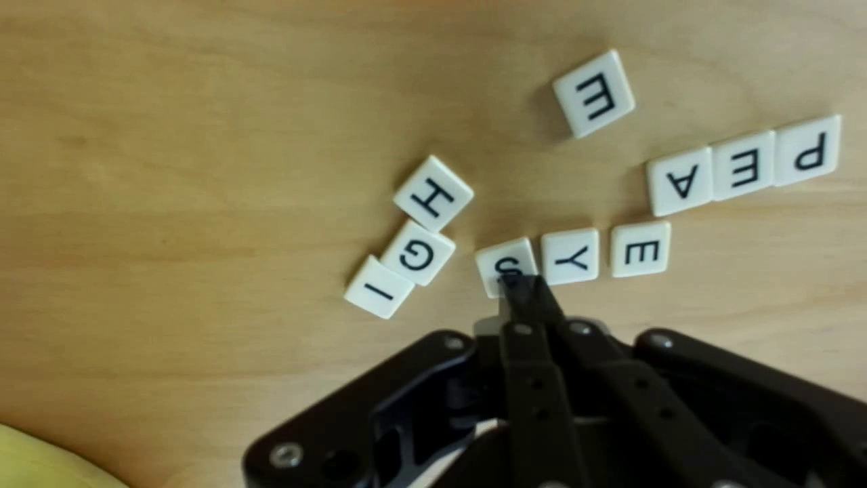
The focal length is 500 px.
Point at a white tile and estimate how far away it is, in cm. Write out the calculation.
Pixel: (594, 92)
Edge pixels: (563, 111), (626, 78)
Size in the image = sqrt((626 - 563)^2 + (111 - 78)^2) = 71 px
True size ≈ 1.9 cm
Depth = focal length * true size / size in the image = 500 * 1.9 / 71 = 13.4 cm
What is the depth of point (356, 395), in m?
0.101
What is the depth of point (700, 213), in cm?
16.6
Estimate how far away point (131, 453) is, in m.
0.212
